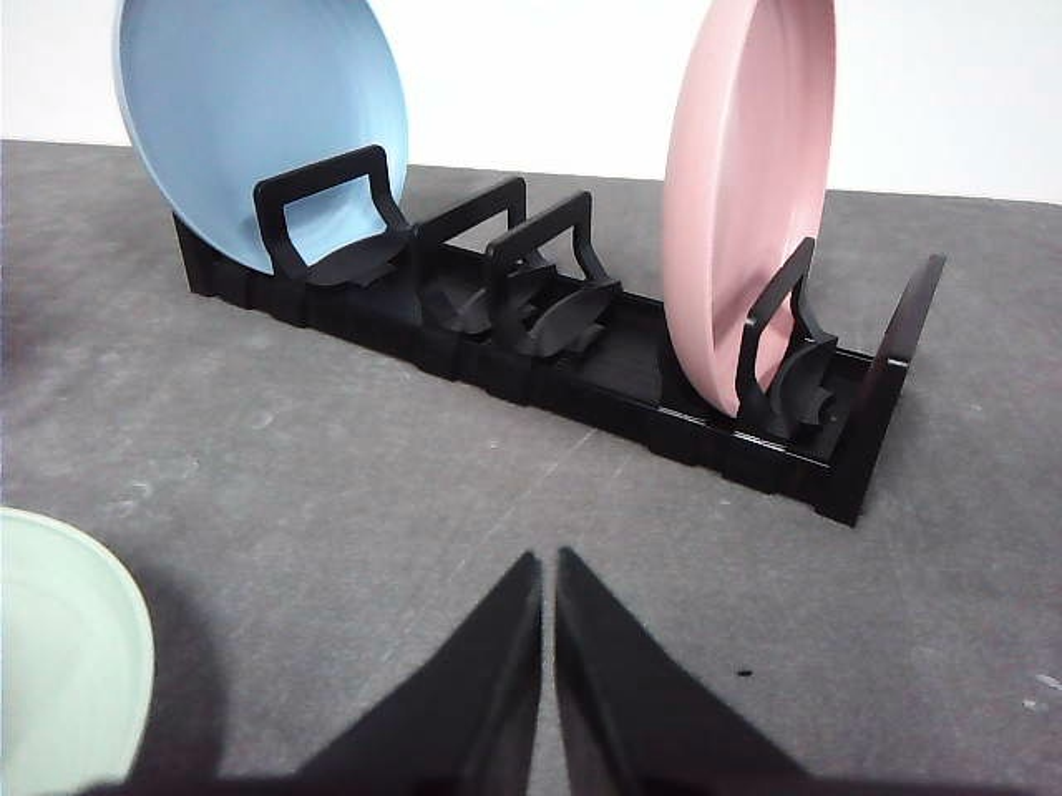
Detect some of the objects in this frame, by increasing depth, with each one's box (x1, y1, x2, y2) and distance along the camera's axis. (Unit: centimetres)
light green plate: [0, 507, 154, 796], 23.9 cm
black dish rack: [174, 146, 944, 526], 36.5 cm
pink plate: [662, 0, 836, 416], 36.6 cm
light blue plate: [116, 0, 408, 274], 42.6 cm

